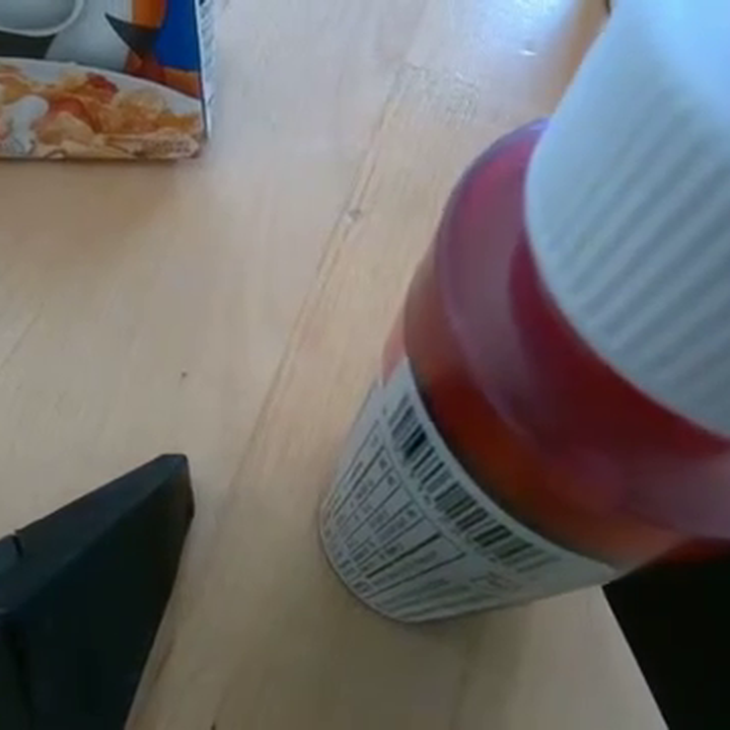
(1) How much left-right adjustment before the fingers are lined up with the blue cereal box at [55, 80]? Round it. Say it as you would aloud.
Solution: Six centimetres left
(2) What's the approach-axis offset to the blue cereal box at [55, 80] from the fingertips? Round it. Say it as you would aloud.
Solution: Three centimetres
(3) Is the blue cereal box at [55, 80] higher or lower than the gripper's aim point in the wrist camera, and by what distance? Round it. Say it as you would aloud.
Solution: Six centimetres up
